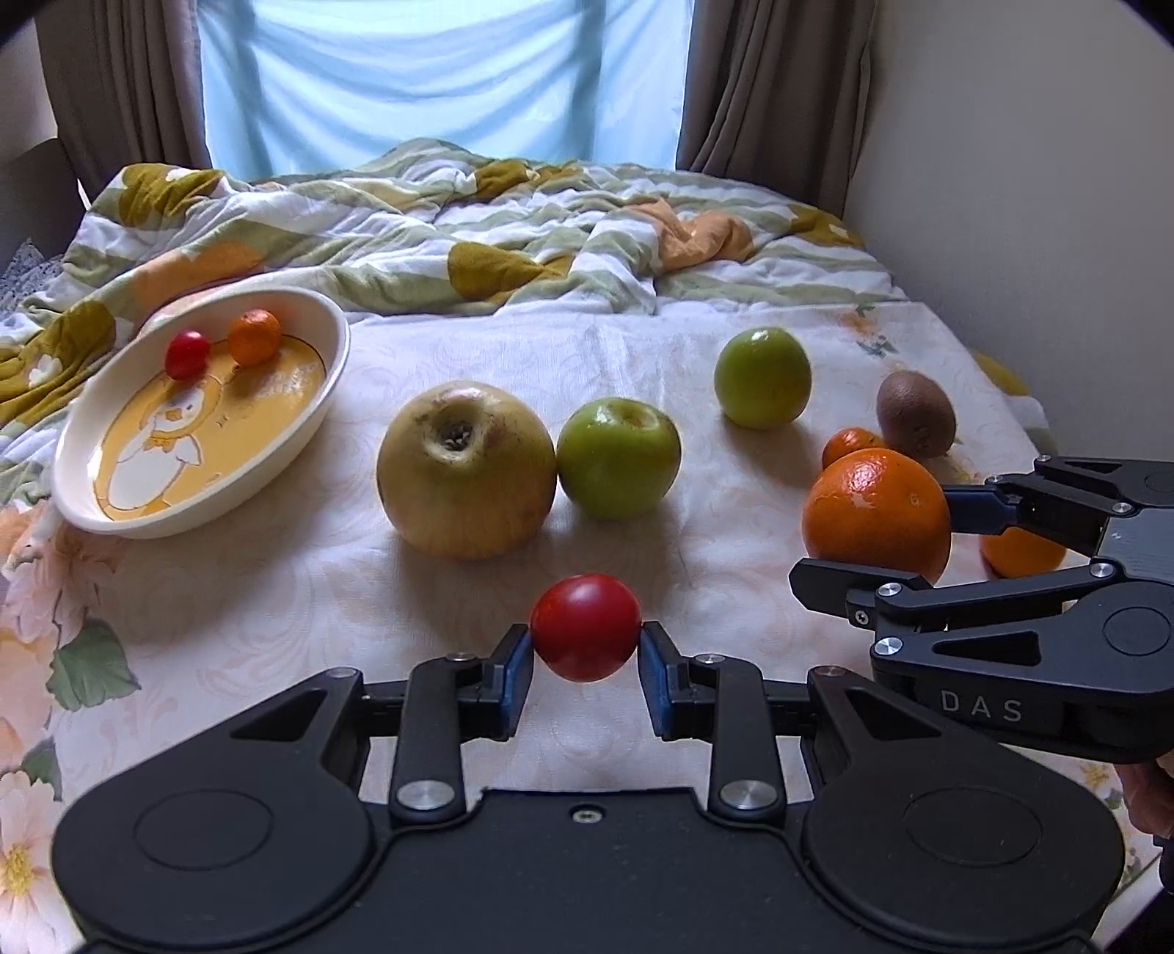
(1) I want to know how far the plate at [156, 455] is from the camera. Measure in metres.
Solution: About 0.230 m.
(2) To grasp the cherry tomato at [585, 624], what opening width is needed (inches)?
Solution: About 1.2 in across.
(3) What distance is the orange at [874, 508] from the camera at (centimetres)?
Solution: 15.7 cm.
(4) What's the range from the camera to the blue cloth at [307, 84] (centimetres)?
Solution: Close to 93.0 cm.
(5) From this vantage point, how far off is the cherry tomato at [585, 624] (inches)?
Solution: Roughly 5.4 in.
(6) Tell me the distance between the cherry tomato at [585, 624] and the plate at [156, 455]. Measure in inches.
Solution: About 10.2 in.
